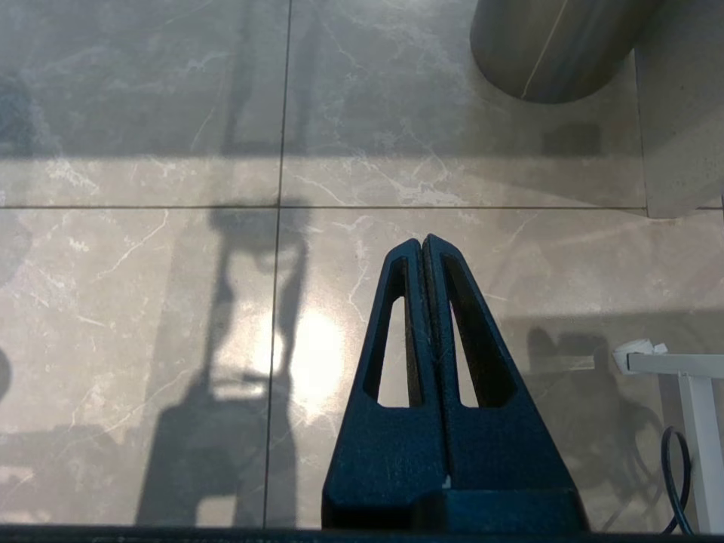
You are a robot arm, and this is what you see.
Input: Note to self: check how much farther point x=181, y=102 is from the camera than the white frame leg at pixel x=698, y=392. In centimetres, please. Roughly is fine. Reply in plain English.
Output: Point x=181, y=102 is 26 cm farther back.
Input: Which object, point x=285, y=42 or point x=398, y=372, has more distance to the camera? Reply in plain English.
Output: Point x=285, y=42 is the more distant one.
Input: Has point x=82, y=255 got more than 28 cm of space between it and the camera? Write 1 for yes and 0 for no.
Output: 1
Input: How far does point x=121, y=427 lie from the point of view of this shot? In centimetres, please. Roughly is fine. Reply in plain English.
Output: Point x=121, y=427 sits about 63 cm away.
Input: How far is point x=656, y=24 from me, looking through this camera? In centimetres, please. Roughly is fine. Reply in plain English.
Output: It's 59 cm away.
